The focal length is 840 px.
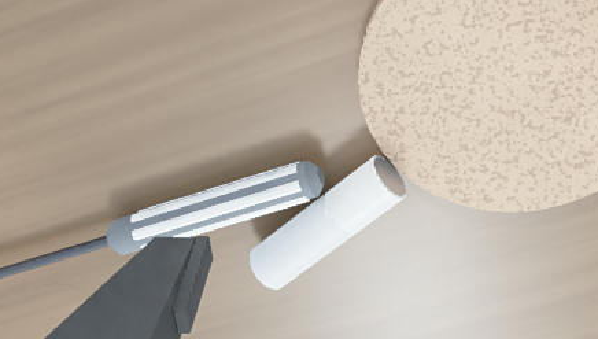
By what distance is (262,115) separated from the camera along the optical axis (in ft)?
0.770

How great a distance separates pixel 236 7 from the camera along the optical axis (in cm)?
21.7

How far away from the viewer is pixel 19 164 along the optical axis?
0.829ft

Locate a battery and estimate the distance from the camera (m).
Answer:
(328, 223), 0.236 m

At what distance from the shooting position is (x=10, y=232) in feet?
0.879

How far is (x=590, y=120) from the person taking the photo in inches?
8.64

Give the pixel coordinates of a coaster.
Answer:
(521, 66)

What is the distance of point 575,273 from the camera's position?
0.255 metres

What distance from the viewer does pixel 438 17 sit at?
0.681 feet
